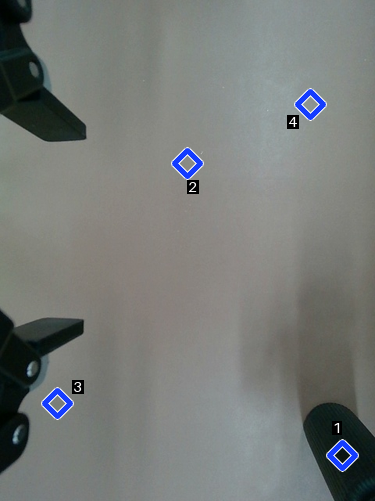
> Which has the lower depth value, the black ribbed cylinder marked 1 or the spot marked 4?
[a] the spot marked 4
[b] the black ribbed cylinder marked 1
[b] the black ribbed cylinder marked 1
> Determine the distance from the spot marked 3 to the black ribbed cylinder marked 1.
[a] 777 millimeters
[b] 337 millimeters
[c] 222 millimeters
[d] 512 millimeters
[d] 512 millimeters
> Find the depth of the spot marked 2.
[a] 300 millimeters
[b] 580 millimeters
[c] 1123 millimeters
[b] 580 millimeters
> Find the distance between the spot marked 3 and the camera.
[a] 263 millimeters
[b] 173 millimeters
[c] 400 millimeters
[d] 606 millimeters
[d] 606 millimeters
